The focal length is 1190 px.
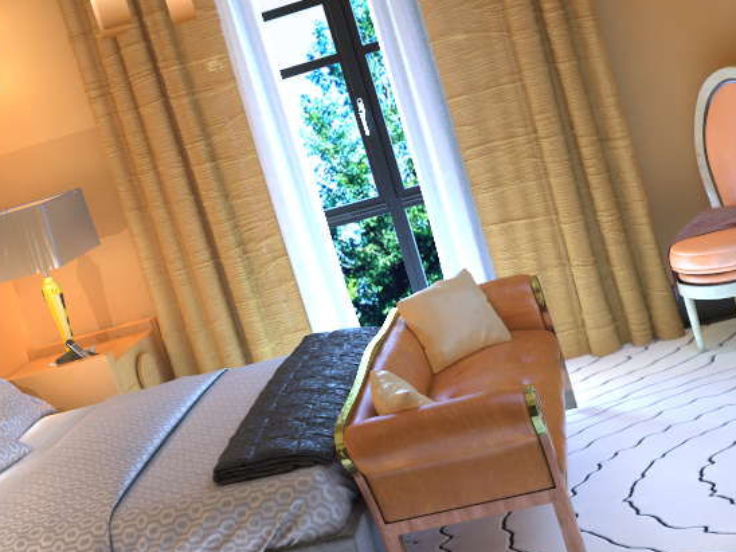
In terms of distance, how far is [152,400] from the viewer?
465 centimetres

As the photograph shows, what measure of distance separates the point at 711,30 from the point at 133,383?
10.3 feet

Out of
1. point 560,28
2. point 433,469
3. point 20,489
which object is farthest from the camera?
point 560,28

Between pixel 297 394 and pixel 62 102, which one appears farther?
pixel 62 102

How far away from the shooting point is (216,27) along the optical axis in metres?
5.56

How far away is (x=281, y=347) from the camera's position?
588cm

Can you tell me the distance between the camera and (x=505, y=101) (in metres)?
5.46

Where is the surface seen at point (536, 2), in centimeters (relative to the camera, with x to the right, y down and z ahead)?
(76, -124, 533)

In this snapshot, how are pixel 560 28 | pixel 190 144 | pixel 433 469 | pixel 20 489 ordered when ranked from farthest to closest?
pixel 190 144, pixel 560 28, pixel 20 489, pixel 433 469

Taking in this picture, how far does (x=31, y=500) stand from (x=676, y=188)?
10.6 ft

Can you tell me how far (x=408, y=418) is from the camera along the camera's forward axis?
3.54 m

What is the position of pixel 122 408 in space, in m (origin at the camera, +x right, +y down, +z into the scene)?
(-0.95, 0.51, 4.64)

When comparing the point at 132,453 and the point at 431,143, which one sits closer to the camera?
the point at 132,453

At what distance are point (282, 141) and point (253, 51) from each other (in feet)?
1.48

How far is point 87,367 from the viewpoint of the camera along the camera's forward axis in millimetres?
5446

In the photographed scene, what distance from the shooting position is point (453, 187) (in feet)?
18.2

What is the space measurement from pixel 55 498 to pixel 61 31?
2.78 meters

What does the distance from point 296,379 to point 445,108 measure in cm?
182

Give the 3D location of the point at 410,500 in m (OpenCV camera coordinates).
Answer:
(0.13, 0.67, 3.63)

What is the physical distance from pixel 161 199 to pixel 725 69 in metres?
2.68

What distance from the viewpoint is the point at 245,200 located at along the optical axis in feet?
18.8

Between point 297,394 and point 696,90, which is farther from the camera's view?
point 696,90

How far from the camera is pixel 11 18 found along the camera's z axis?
585 centimetres
